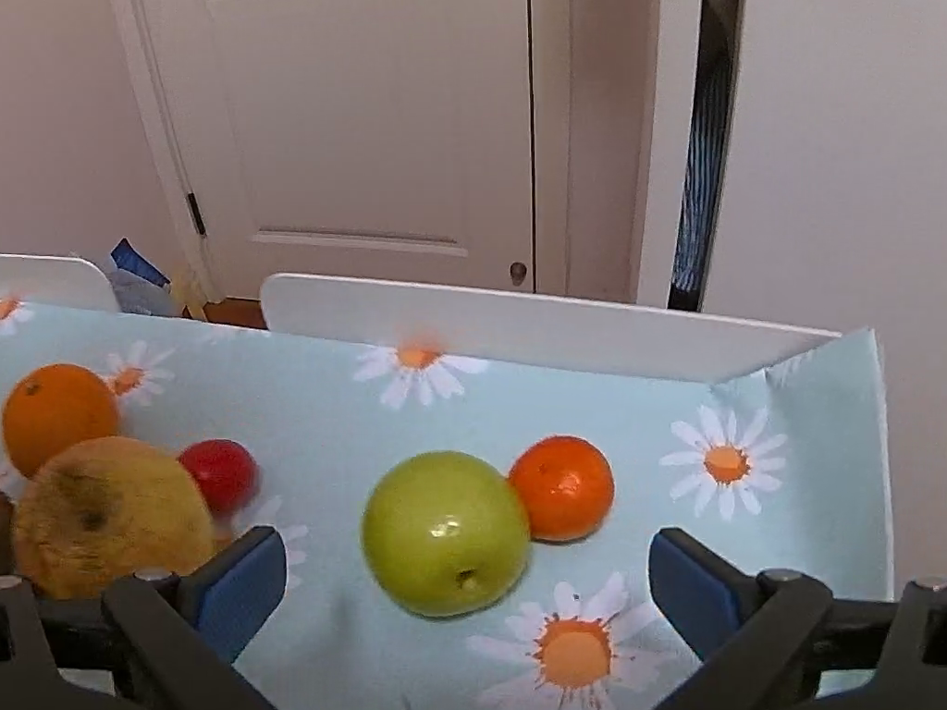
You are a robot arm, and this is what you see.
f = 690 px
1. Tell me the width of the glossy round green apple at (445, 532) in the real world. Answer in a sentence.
The width across the glossy round green apple at (445, 532) works out to 0.053 m.
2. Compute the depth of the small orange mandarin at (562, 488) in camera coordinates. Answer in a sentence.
The small orange mandarin at (562, 488) lies at roughly 0.235 m from the camera.
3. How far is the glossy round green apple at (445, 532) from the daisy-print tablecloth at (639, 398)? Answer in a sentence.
As the crow flies, the glossy round green apple at (445, 532) to the daisy-print tablecloth at (639, 398) is 0.126 m.
